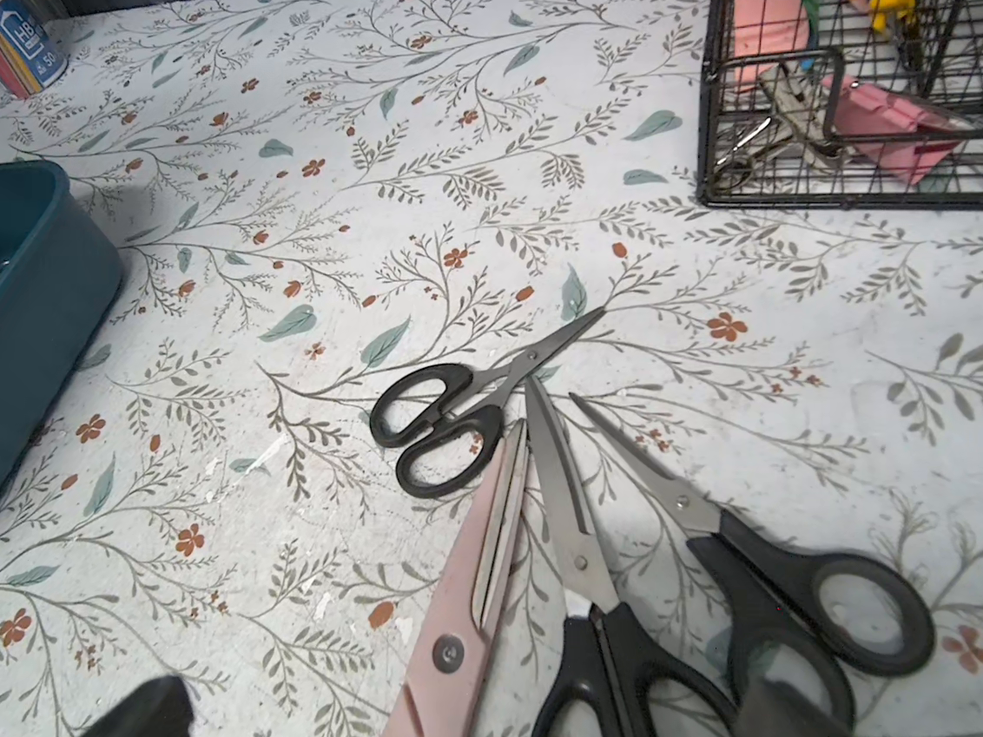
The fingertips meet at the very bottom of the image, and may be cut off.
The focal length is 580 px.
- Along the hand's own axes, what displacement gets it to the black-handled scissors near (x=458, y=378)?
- Left: 8 millimetres, then down: 36 millimetres, then forward: 184 millimetres
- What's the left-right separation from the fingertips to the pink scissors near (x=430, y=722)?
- Left: 15 millimetres
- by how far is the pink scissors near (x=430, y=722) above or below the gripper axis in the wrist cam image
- Down: 102 millimetres
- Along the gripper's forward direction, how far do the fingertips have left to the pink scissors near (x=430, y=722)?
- Approx. 68 millimetres
